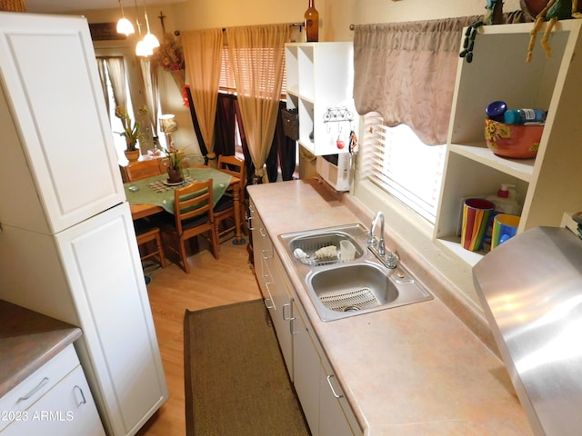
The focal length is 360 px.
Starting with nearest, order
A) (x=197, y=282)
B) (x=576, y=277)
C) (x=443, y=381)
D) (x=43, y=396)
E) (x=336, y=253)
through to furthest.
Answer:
(x=576, y=277)
(x=443, y=381)
(x=43, y=396)
(x=336, y=253)
(x=197, y=282)

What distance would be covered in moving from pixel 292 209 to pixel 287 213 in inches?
3.1

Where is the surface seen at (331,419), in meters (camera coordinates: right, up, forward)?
(0.16, -0.79, 1.40)

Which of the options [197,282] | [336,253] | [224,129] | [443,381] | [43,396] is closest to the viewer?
[443,381]

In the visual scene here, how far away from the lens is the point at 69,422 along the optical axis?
4.91ft

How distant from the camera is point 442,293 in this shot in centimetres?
151

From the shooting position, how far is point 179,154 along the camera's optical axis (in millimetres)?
3514

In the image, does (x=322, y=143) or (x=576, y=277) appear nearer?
(x=576, y=277)

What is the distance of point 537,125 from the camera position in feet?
3.09

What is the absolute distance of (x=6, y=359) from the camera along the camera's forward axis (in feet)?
4.35

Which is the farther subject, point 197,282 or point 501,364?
point 197,282

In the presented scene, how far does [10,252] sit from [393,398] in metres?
1.59

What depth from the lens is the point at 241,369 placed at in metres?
2.35

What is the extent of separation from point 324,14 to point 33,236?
2195 millimetres

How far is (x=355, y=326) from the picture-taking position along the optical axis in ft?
4.63

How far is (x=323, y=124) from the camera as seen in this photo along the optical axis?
216 cm

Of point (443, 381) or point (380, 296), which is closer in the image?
point (443, 381)

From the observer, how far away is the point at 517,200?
1272 millimetres

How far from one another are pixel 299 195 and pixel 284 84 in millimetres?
1150

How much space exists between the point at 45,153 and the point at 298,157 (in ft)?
7.68

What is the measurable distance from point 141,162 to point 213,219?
1.20 m

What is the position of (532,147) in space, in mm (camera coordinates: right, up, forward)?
(642, 187, 953)

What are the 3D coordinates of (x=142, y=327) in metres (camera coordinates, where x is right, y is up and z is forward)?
(-0.75, -0.55, 1.80)
